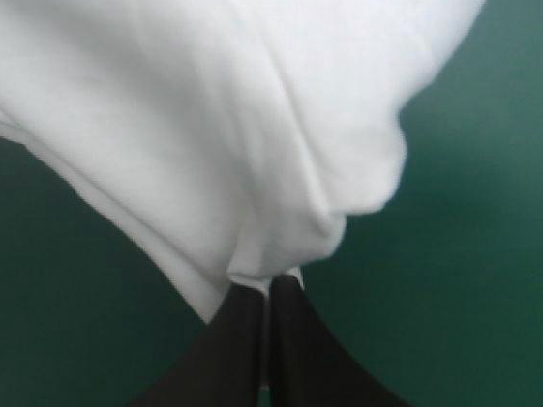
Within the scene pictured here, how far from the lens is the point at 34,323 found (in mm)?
157

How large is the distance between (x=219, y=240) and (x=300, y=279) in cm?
2.7

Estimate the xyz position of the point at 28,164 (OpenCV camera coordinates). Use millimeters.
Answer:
(-70, -11, 137)

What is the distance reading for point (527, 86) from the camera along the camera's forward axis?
114 mm

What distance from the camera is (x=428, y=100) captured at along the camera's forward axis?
118 mm

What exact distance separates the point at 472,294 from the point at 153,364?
0.329 ft

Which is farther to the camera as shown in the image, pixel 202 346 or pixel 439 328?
pixel 439 328

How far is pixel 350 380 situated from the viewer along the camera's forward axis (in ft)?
0.25

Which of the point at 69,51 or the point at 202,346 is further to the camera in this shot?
the point at 69,51

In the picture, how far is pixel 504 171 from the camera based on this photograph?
0.403ft

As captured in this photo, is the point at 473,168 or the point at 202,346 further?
the point at 473,168

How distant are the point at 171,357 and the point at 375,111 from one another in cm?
10.0

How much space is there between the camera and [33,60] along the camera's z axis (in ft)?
0.39

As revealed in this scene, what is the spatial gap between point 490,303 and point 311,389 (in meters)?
0.09

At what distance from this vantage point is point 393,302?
14.1 centimetres

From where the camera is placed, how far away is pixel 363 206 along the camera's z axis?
125 mm

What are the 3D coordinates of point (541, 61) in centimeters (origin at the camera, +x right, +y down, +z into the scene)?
(6.2, -3.3, 11.2)
